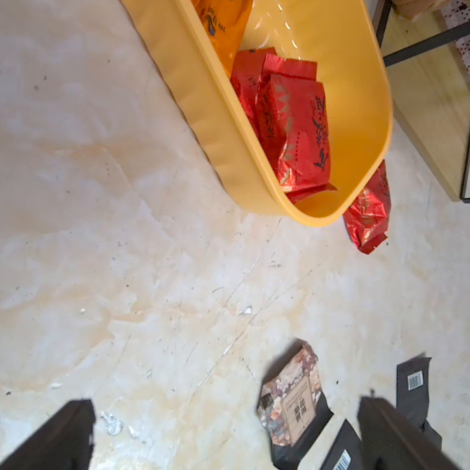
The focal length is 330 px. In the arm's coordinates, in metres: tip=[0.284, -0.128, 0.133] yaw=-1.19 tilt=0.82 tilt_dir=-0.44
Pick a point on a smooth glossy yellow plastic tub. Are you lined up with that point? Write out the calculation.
Smooth glossy yellow plastic tub: pixel (309, 18)
Going straight down, the gripper lands at: (92, 331)
Error right in the picture: about 0.162 m
Error up in the picture: about 0.226 m
Picture right, in the arm's axes = (cos(yaw), sin(yaw)) = (cos(-1.19), sin(-1.19)) = (0.372, -0.928)
Picture up, in the arm's axes = (-sin(yaw), cos(yaw)) = (0.928, 0.372)
Move = error right * picture right + error up * picture up = 0.162 * (0.372, -0.928) + 0.226 * (0.928, 0.372) = (0.270, -0.066) m
New position = tip + move = (0.284, -0.128) + (0.270, -0.066) = (0.554, -0.194) m
Length of the move = sqrt(0.270^2 + (-0.066)^2) = 0.278 m
Lined up (within 0.02 m)? 0.278 >= 0.02, so no
